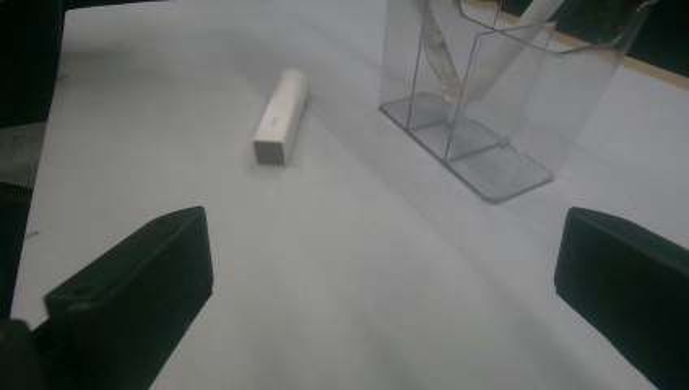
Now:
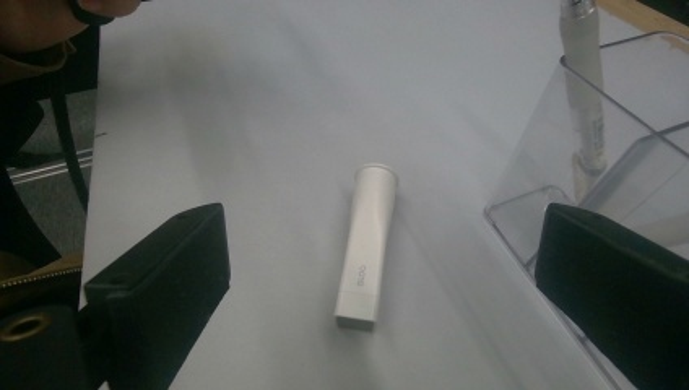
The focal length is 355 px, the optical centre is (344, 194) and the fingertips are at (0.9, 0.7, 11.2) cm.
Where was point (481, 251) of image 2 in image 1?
[375, 126]
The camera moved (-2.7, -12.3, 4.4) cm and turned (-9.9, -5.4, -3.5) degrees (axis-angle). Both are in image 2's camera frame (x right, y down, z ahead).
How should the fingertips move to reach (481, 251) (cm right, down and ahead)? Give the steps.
In image 1: (375, 126)
Lens distortion: small
With the camera's turn undone = (375, 126) rotated by (9.9, 5.4, 3.5) degrees = (418, 61)
Parallax in y = 61 − 251 = -190 px
Pixels from centre = 61 − 194 = -133 px
Depth = (focal length × move down − pixels from centre × move ahead) ÷ parallax = (355 × (-12.3) − (-133) × 4.4) ÷ (-190) = (-4366.5 − (-585.2)) ÷ (-190) = -3781.3 ÷ (-190) = 19.9 cm
Right of the camera = (x − centre x) × depth ÷ focal length = (481 − 344) × 19.9 ÷ 355 = 7.7 cm
Down from the camera = (y − centre y) × depth ÷ focal length = (251 − 194) × 19.9 ÷ 355 = 3.2 cm
Offset = (right, down, depth) − fingertips = (7.7, 3.2, 19.9) − (0.9, 0.7, 11.2) = (6.8, 2.5, 8.7) cm
Between the fingers? no
